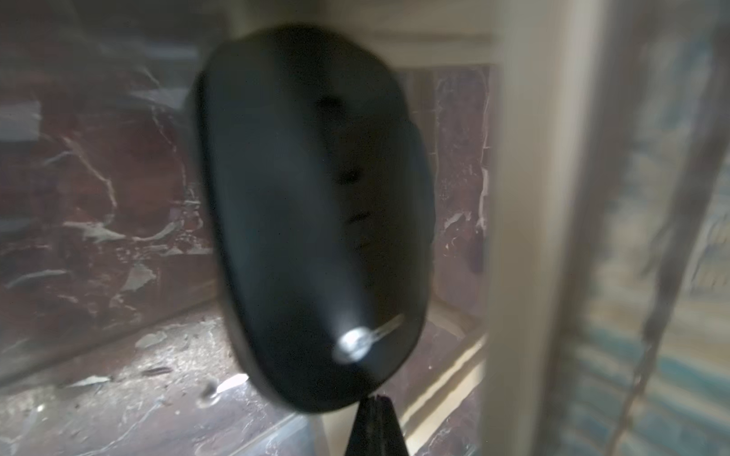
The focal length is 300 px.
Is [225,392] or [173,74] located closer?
[173,74]

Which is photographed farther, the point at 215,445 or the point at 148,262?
the point at 215,445

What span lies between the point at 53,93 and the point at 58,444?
14.5cm

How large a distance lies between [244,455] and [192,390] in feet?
0.225

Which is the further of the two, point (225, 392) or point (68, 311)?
point (225, 392)

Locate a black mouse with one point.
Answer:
(307,213)

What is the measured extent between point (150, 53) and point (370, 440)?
0.540 feet

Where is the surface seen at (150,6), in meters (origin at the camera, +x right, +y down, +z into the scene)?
(-0.090, -0.087, 0.133)

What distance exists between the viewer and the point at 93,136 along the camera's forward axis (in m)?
0.129

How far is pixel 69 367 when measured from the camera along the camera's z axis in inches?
5.44

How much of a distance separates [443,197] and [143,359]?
0.821ft

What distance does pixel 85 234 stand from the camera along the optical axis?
0.133 metres

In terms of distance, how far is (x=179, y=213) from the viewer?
15.4 cm

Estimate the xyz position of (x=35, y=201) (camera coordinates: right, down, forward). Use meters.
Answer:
(-0.129, -0.009, 0.122)

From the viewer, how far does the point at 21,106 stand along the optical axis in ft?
0.380

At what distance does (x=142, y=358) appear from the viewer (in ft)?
0.510

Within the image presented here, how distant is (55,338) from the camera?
13.3cm

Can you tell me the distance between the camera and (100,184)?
0.438ft
